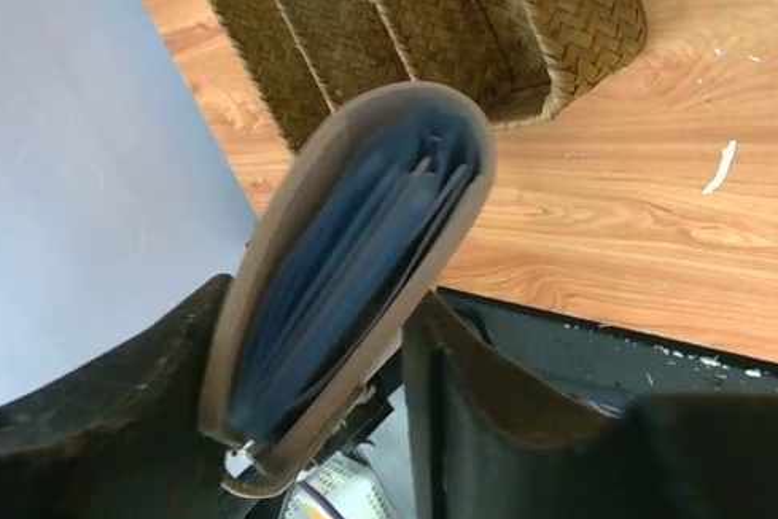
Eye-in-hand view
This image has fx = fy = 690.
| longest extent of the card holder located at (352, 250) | 7 cm |
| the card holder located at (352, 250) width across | 3 cm |
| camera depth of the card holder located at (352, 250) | 12 cm |
